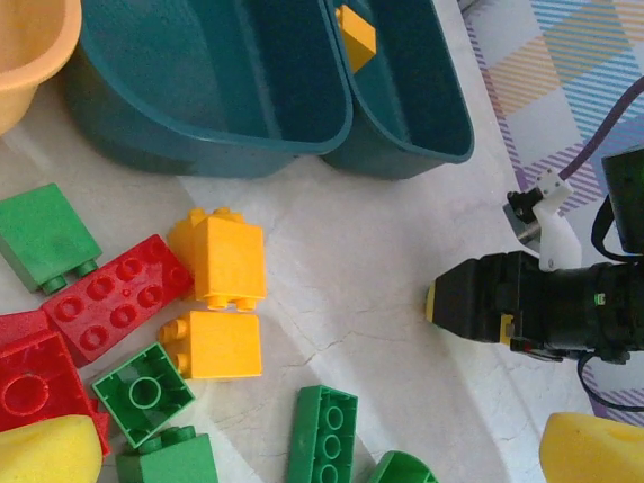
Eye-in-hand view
1. To fix the centring error on the yellow brick seen at (207,343), should the camera be rotated left or right?
left
2. From the viewpoint of someone standing in front of the camera but facing toward the lens, on which side, right or left, does the yellow brick seen at (207,343) sit relative to the green brick seen at (35,227)?
left
3. Suppose a half-photo thumbnail must include the green brick seen at (35,227). Which half, right or left, should it show?
left
